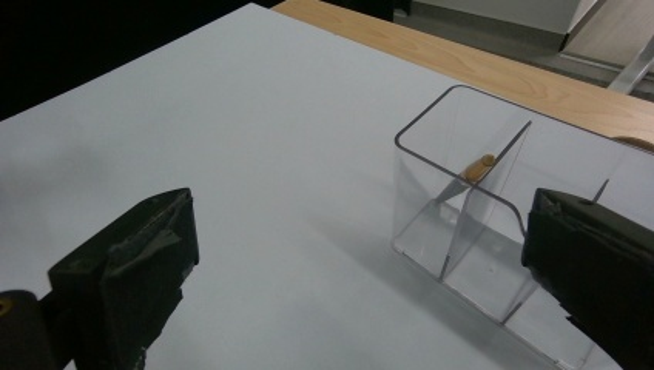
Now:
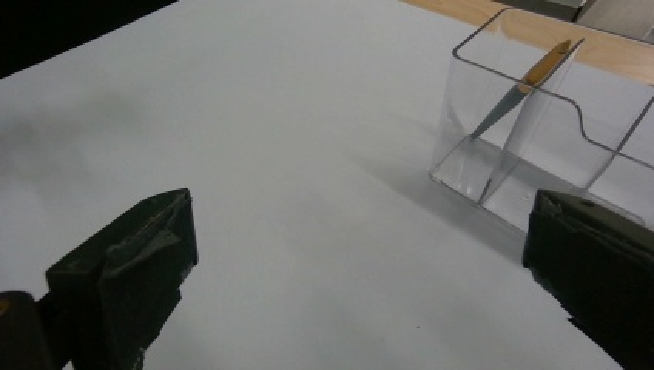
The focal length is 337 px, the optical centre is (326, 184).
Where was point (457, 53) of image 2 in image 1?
[399, 140]
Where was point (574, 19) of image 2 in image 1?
[561, 47]
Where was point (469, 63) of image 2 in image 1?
[411, 154]
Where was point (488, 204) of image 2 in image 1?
[450, 278]
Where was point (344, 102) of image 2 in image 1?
[311, 160]
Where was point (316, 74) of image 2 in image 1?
[286, 128]
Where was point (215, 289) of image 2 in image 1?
out of view
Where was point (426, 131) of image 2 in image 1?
[391, 193]
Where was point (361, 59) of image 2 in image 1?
[331, 111]
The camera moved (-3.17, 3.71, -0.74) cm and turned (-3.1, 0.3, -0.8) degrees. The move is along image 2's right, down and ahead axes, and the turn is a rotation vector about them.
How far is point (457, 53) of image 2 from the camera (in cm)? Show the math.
In image 1: (399, 140)
Lens distortion: small
Corrected for the turn = (399, 140) rotated by (3.1, -0.3, 0.8) degrees = (399, 122)
Disparity in y = 122 - 53 = 69 px
Pixels from centre = 122 - 184 = -62 px
Depth = (focal length · move down - pixels from centre · move ahead) / disparity = (337 · 3.71 - (-62) · (-0.74)) / 69 = (1250.27 - 45.88) / 69 = 1204.39 / 69 = 17.5 cm
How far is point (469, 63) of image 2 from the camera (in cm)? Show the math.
In image 1: (411, 154)
Lens distortion: small
Corrected for the turn = (411, 154) rotated by (3.1, -0.3, 0.8) degrees = (410, 137)
Disparity in y = 137 - 63 = 74 px
Pixels from centre = 137 - 184 = -47 px
Depth = (focal length · move down - pixels from centre · move ahead) / disparity = (337 · 3.71 - (-47) · (-0.74)) / 74 = (1250.27 - 34.78) / 74 = 1215.49 / 74 = 16.4 cm
